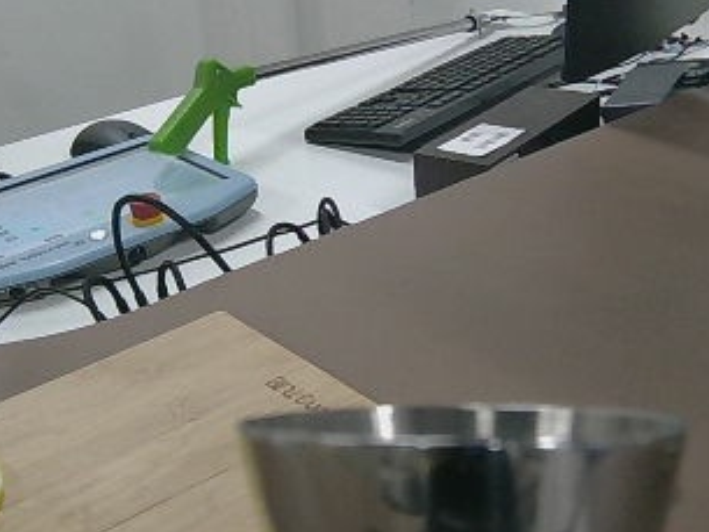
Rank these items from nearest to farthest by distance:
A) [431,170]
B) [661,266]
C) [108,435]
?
1. [108,435]
2. [661,266]
3. [431,170]

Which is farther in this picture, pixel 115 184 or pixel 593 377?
pixel 115 184

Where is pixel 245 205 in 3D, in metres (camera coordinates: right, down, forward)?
(-0.104, -0.058, 1.032)

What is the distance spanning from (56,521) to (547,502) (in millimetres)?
332

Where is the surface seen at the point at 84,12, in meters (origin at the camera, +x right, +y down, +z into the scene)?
(-0.656, -0.617, 2.612)

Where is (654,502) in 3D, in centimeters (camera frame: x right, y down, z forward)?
(6.5, 5.2, 23.7)

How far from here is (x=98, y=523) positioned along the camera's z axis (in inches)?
17.77

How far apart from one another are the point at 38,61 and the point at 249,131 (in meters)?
1.482

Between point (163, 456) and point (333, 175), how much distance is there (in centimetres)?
65.2

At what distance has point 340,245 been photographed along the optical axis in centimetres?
72.8

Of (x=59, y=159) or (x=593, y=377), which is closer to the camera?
(x=593, y=377)

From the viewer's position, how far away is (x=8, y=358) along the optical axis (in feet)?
1.971

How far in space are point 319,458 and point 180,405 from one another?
15.39 inches

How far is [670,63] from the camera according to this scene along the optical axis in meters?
1.217

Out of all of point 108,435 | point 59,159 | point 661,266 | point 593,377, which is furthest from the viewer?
point 59,159

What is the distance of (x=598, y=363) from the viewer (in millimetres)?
569

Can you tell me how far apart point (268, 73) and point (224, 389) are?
0.736m

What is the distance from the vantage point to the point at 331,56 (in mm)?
1339

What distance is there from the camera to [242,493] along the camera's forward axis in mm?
463

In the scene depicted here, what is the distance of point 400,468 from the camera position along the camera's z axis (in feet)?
0.477

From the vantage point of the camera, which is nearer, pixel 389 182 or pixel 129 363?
pixel 129 363

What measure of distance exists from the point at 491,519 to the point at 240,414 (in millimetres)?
378

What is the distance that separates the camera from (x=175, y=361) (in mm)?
568
